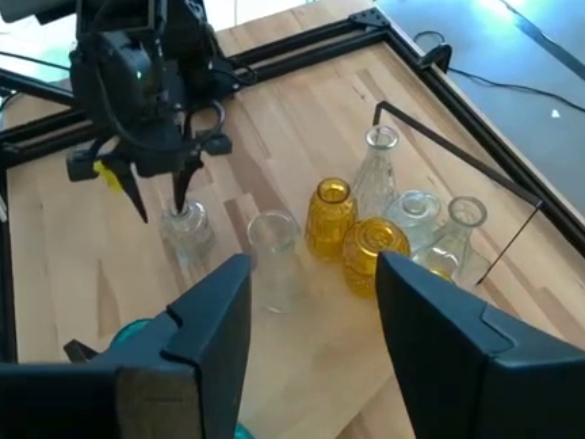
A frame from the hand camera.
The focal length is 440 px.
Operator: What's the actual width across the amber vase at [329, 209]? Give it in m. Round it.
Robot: roughly 0.05 m
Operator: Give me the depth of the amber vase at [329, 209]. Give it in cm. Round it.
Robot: roughly 48 cm
